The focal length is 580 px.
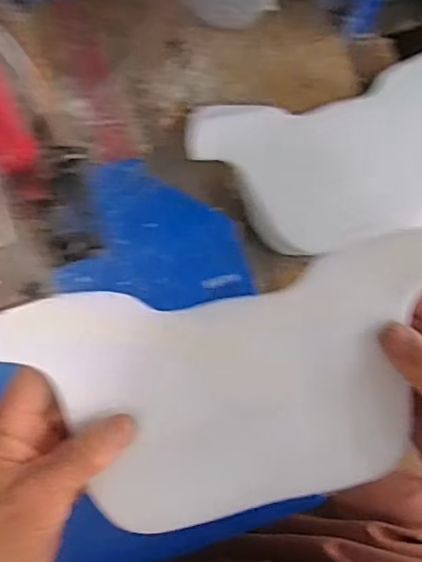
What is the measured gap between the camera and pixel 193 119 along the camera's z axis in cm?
52.4

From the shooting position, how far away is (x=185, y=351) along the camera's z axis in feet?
1.061

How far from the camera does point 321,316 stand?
0.322 metres

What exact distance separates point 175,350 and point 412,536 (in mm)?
306

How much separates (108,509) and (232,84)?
0.389 metres

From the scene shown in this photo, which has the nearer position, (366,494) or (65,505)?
(65,505)

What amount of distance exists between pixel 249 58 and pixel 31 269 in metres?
0.396

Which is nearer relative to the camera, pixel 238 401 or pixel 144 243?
pixel 238 401

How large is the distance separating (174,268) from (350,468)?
239 millimetres

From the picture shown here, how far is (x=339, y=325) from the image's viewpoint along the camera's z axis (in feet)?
1.058

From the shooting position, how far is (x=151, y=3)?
1.810 feet

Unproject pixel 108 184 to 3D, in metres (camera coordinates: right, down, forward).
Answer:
(-0.085, -0.075, 0.511)

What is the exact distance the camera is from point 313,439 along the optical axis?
0.316m

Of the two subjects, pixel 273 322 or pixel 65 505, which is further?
pixel 273 322

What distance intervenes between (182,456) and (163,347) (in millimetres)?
62

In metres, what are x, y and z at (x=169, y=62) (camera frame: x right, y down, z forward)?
(-0.036, -0.184, 0.552)

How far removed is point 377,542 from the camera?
1.579 ft

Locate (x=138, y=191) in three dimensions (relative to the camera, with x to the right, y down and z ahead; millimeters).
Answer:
(-61, -71, 516)

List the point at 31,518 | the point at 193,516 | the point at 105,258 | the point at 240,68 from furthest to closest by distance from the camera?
the point at 240,68, the point at 105,258, the point at 193,516, the point at 31,518

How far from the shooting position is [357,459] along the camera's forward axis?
320 millimetres

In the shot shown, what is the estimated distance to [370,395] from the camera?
0.327 meters

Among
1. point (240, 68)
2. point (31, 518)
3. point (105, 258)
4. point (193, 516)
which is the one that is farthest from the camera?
point (240, 68)

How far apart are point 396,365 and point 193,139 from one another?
11.16 inches
